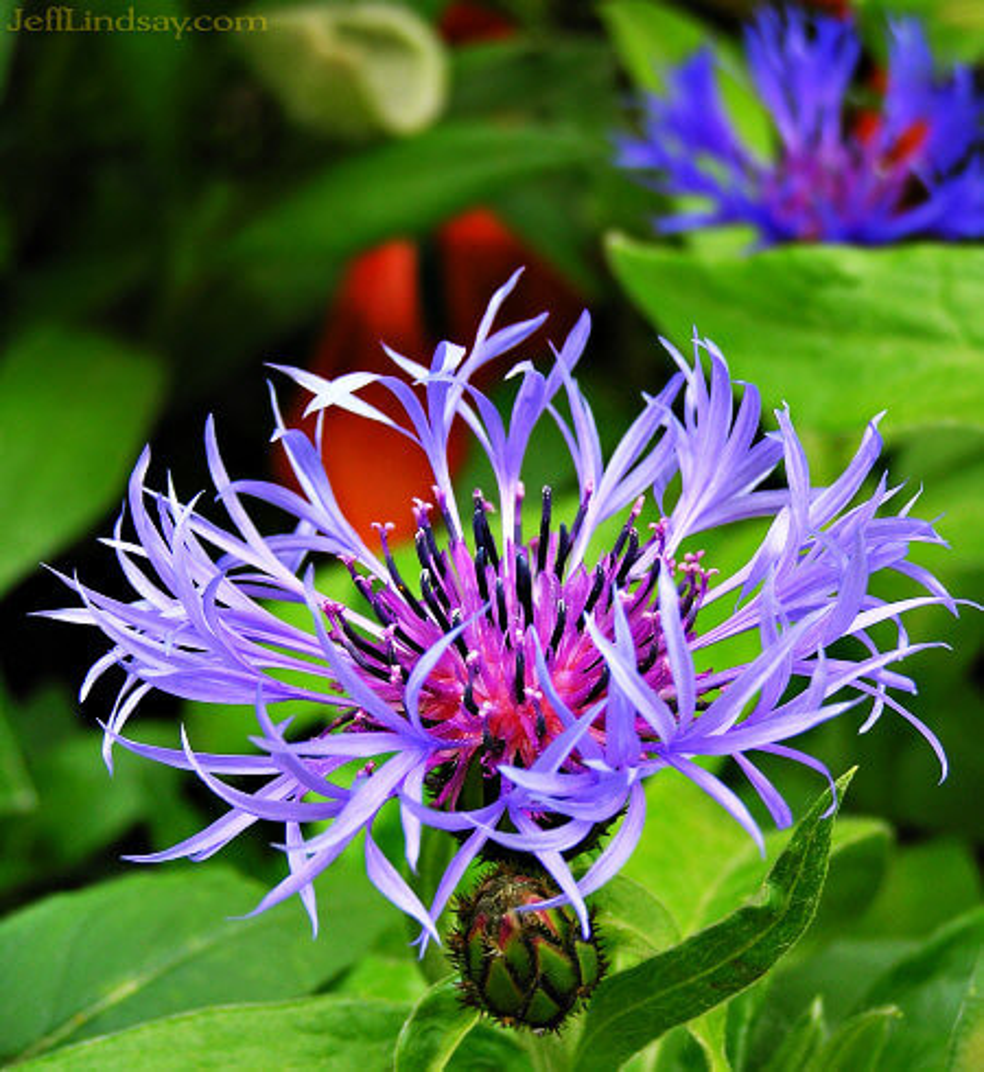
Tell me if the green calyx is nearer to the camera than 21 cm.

Yes

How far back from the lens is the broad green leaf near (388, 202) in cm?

About 27.7 cm

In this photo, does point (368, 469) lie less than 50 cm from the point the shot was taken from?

Yes

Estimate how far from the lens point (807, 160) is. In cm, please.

About 26.7 cm

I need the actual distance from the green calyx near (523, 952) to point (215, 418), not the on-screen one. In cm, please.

About 13.3 cm

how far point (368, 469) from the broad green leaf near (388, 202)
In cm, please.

About 3.4 cm

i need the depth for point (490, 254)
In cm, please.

About 30.2 cm

